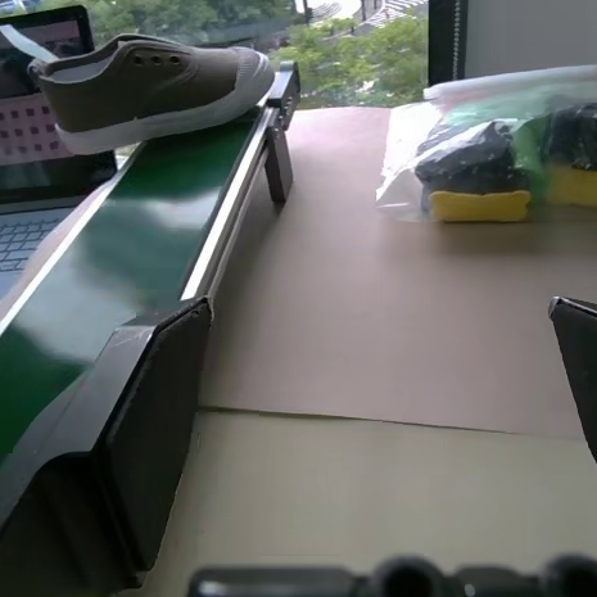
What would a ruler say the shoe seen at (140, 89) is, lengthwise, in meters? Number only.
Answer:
0.159
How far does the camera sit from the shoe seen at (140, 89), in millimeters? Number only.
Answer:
352
